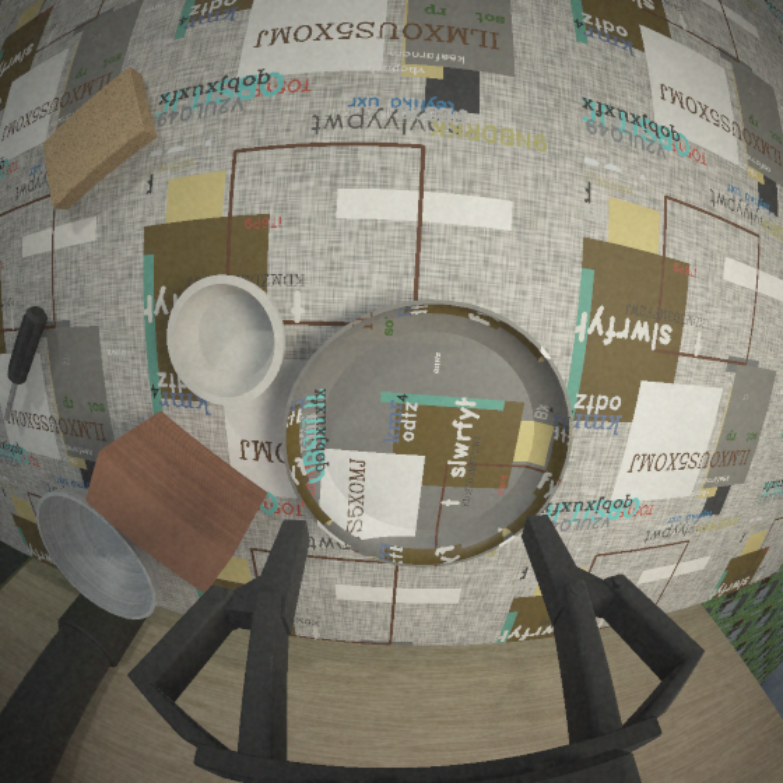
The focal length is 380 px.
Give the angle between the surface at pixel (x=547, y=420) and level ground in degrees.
38 deg
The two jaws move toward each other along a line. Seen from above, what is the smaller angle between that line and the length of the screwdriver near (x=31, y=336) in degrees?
46 deg
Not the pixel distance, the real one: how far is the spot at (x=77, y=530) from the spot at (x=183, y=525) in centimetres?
17.8 cm
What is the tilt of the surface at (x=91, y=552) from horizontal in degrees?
47 deg
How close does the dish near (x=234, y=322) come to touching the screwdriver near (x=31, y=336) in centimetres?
12.5 cm
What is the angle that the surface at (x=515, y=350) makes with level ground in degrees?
39 deg
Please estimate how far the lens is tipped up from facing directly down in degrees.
16 deg
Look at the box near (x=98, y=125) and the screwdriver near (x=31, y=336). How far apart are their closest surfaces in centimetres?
6.9 cm
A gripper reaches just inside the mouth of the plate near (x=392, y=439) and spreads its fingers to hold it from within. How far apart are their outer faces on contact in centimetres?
15.0 cm
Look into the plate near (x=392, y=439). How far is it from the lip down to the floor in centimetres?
1.6 cm
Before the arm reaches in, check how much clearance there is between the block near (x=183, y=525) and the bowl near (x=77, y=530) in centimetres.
2.7 cm
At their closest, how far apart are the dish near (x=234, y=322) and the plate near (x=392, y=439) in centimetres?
1.0 cm
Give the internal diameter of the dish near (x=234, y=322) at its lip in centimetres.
5.7 cm
